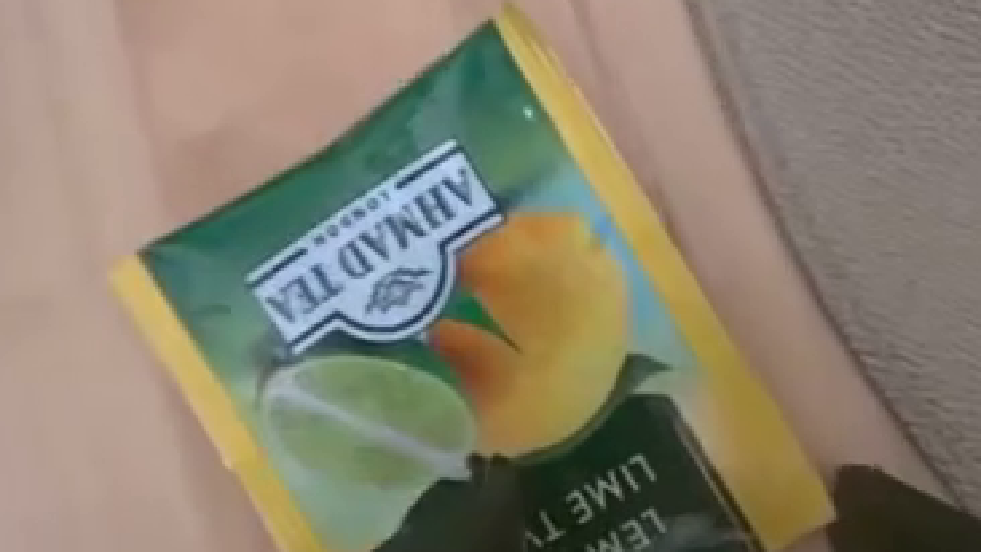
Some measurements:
what move, relative to the hand itself, reaches the thin yellow strip at pixel x=129, y=280
0.074 m left, 0.025 m up, 0.015 m forward.
How far is the green-yellow paper tea sachet beyond where the jaws currently end, along the gripper axis?
Approximately 0.010 m.
Does the extended centerline of the gripper come within 0.03 m of the green-yellow paper tea sachet? Answer yes or no.
No.
